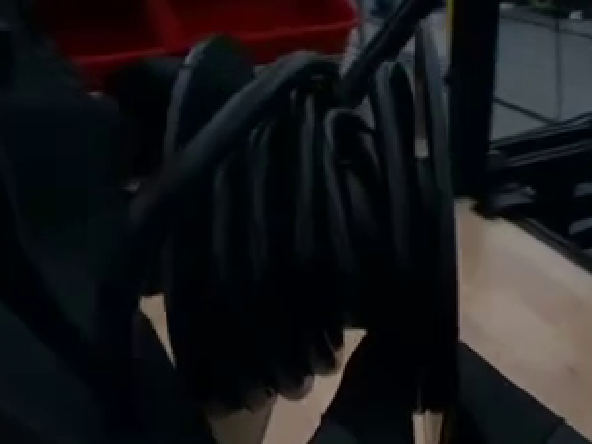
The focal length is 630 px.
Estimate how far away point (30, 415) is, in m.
0.089
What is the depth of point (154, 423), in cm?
9.0
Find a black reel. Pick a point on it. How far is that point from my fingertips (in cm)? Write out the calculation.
Where the fingertips would meet: at (430, 372), depth ≈ 11.0 cm
Black reel: at (310, 248), depth ≈ 9.6 cm
Ahead = object depth - fingertip depth = 9.6 - 11.0 = -1.4 cm
Right of the fingertips ≈ -1.9 cm
Down from the fingertips ≈ -2.1 cm
Total distance = sqrt(ahead^2 + right^2 + down^2) = sqrt((-1.4)^2 + (-1.9)^2 + (-2.1)^2) = 3.2 cm
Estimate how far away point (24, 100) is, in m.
0.113
